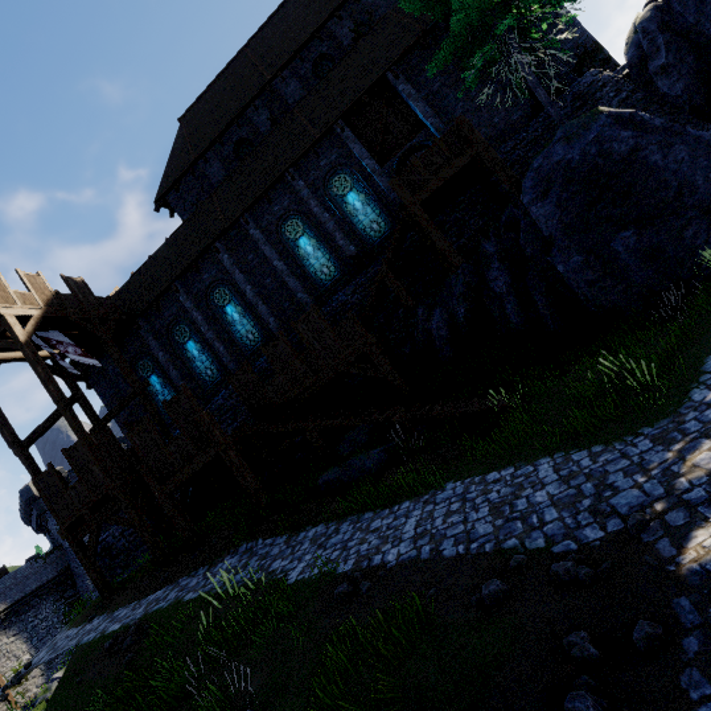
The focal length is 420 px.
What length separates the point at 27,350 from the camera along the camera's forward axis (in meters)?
15.3

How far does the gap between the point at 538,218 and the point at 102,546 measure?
25.3 m

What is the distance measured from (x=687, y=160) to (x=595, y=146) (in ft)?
7.72

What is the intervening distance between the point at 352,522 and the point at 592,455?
5.67 m

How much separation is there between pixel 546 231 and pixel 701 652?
1302cm

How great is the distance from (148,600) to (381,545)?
8.46 metres

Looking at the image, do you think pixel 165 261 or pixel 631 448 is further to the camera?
pixel 165 261

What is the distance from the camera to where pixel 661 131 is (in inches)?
466

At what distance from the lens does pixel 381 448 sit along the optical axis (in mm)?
13193

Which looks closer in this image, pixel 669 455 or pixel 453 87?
pixel 669 455

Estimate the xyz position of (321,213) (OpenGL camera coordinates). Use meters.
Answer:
(-1.56, 6.42, -19.15)

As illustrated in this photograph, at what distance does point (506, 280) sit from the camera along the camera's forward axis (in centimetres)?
1608

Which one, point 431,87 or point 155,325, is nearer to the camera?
point 431,87

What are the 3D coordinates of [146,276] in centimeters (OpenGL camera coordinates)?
(-1157, 431, -2301)

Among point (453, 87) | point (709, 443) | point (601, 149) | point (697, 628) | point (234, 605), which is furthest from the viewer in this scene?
point (453, 87)

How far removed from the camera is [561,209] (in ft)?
44.2

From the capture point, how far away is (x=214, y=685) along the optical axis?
7.07 meters

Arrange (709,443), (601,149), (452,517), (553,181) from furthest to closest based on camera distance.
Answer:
(553,181), (601,149), (452,517), (709,443)

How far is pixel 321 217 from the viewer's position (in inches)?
755

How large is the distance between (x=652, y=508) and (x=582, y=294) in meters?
11.0

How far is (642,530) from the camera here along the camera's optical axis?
5.17m

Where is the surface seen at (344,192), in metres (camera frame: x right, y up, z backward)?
(-0.55, 7.44, -19.36)

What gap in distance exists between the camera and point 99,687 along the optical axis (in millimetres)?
9502
